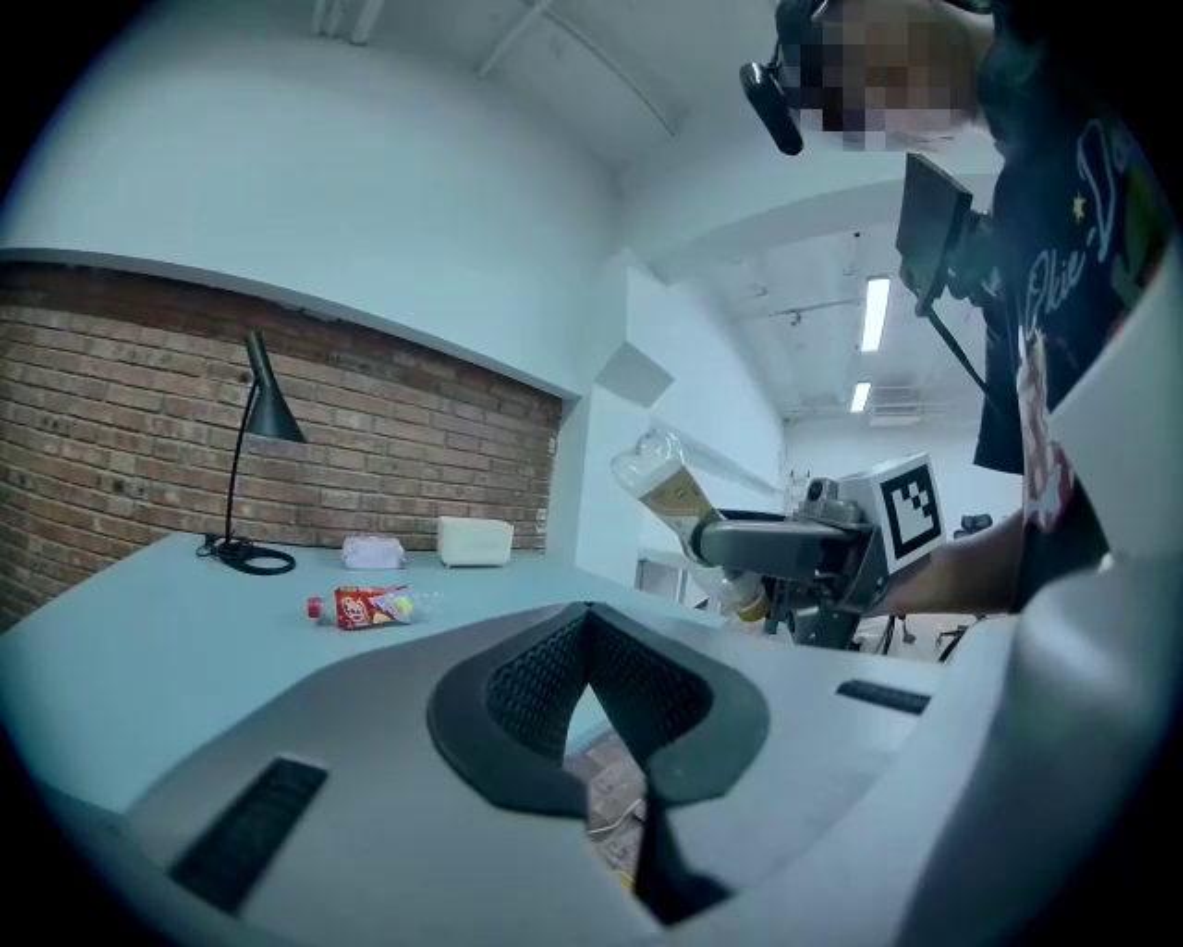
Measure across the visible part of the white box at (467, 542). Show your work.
Physical size ≈ 20.2 cm
Edge pixels: (439, 541), (511, 546)
Apparent size = √((511 - 439)² + (546 - 541)²) = 72 px
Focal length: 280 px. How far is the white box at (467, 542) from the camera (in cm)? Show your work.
Depth = focal length × physical size / apparent size = 280 × 20.2 / 72 = 78.6 cm
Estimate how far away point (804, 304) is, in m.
2.139
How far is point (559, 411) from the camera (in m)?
1.217
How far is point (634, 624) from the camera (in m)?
0.089
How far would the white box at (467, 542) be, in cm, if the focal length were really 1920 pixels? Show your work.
Depth = focal length × physical size / apparent size = 1920 × 20.2 / 72 = 538.7 cm
